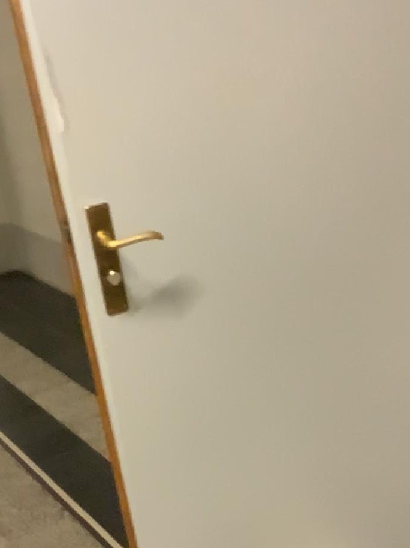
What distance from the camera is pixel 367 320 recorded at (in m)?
2.26

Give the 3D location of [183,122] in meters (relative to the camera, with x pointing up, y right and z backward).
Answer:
(0.31, -0.05, -2.00)

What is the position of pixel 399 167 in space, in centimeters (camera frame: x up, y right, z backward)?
(24, 43, -219)

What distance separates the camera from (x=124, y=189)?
78.8 inches

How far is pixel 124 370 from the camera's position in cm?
208

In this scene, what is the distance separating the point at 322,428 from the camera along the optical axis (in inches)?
90.1

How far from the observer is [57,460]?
3.25 metres

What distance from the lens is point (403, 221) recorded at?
2229 millimetres

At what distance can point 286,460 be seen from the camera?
2.28 meters

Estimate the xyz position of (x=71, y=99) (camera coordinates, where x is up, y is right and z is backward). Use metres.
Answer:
(0.34, -0.27, -1.92)

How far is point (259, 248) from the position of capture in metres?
2.12

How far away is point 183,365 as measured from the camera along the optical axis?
7.00 feet
